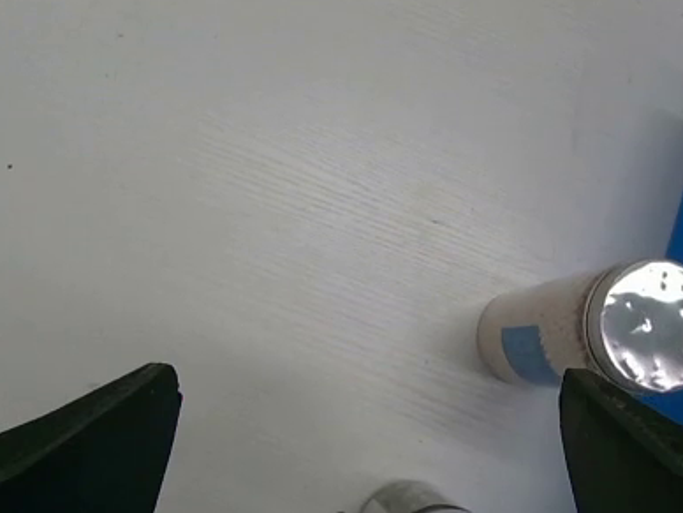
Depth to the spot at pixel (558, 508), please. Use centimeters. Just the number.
40.7

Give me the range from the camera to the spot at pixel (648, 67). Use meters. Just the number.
0.459

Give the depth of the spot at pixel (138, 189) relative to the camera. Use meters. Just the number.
0.402

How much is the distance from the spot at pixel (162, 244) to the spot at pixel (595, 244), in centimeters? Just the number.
26.6

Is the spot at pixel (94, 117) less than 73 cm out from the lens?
Yep

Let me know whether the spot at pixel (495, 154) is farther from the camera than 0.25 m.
Yep

